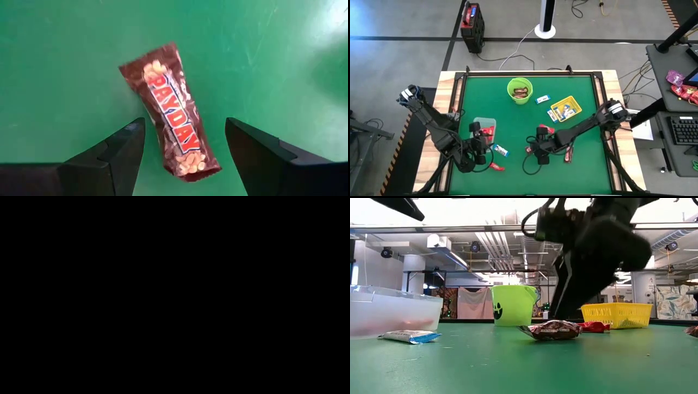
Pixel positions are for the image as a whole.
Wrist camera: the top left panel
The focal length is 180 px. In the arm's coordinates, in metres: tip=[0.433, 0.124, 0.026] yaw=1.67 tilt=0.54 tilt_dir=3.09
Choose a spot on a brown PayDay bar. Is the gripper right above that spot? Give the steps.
Brown PayDay bar: at (173, 121)
Where the gripper would land: (189, 127)
Offset right in the image ≈ -0.011 m
Offset up in the image ≈ 0.004 m
Image right, in the arm's axes = (cos(yaw), sin(yaw)) = (cos(1.67), sin(1.67)) = (-0.099, 0.995)
Image up, in the arm's axes = (-sin(yaw), cos(yaw)) = (-0.995, -0.099)
Move = offset right × image right + offset up × image up = -0.011 × (-0.099, 0.995) + 0.004 × (-0.995, -0.099) = (-0.003, -0.011) m
New position = tip + move = (0.433, 0.124) + (-0.003, -0.011) = (0.430, 0.113) m
Length of the move = √((-0.003)² + (-0.011)²) = 0.011 m
Lined up (within 0.02 m)? 0.011 < 0.02, so yes
